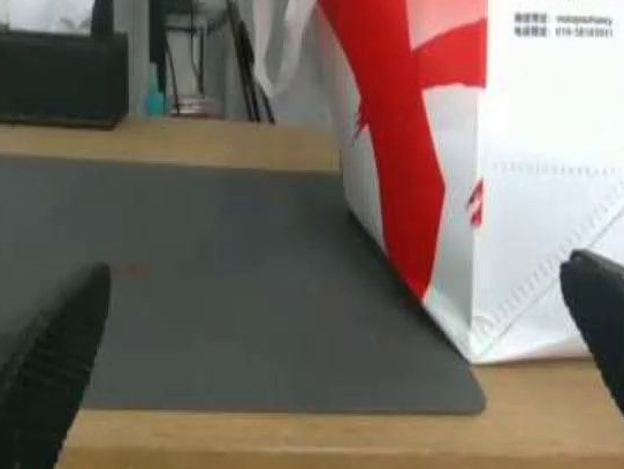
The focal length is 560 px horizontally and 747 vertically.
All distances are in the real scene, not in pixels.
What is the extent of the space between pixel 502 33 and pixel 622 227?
11.3 centimetres

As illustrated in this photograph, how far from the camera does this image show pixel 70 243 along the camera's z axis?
0.45 meters

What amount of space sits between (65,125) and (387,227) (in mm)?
561

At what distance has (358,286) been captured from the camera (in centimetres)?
42.5

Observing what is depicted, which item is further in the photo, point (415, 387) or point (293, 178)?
point (293, 178)

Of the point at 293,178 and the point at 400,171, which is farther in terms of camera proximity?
the point at 293,178

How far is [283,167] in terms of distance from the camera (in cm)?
69.0

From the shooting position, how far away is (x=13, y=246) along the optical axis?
43.2 cm

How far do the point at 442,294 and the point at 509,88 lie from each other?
4.07 inches

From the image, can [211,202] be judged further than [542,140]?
Yes

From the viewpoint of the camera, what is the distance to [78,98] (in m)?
0.76

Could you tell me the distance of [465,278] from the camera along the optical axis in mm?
341

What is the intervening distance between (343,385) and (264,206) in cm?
26.8

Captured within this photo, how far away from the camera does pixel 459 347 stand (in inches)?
13.82

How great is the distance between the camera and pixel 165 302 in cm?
37.9

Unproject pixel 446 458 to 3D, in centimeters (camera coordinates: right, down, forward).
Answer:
(6.7, 8.4, 28.2)

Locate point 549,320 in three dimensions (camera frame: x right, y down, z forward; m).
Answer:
(0.144, 0.039, 0.344)
